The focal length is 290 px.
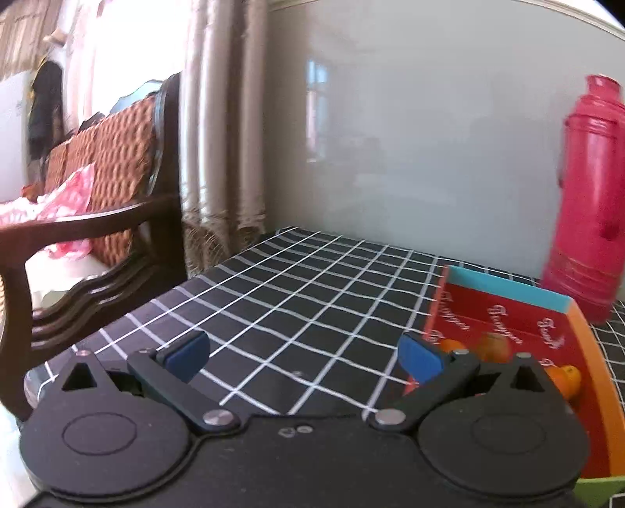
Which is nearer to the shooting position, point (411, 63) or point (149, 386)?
point (149, 386)

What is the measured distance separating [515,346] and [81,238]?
0.667m

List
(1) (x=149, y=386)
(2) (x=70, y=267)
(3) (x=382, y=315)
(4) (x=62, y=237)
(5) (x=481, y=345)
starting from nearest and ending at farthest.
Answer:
(1) (x=149, y=386) → (5) (x=481, y=345) → (3) (x=382, y=315) → (4) (x=62, y=237) → (2) (x=70, y=267)

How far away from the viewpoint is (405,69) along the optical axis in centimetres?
41.1

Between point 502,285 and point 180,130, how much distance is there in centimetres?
59.5

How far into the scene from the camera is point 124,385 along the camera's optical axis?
7.5 cm

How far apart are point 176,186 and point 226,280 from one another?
15.04 inches

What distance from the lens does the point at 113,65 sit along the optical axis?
95.5cm

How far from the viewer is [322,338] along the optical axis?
26.1cm

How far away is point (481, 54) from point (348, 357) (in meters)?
0.520

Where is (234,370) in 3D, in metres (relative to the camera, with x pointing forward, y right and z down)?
(0.218, -0.058, 0.085)

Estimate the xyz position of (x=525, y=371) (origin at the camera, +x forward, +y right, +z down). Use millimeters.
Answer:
(72, 74, 36)

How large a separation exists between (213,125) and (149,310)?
0.359 meters

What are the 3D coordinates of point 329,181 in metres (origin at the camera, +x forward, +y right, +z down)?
(0.557, 0.047, -0.163)

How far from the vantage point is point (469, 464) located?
0.129 feet

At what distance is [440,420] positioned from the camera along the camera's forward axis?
5.5cm

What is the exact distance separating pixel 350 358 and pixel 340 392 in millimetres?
41

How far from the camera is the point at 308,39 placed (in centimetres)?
47.0

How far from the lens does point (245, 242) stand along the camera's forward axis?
587 mm

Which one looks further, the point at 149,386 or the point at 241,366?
the point at 241,366

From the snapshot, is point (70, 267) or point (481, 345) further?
point (70, 267)

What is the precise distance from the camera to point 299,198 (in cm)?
60.1

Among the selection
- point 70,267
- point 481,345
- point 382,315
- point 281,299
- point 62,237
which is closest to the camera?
point 481,345
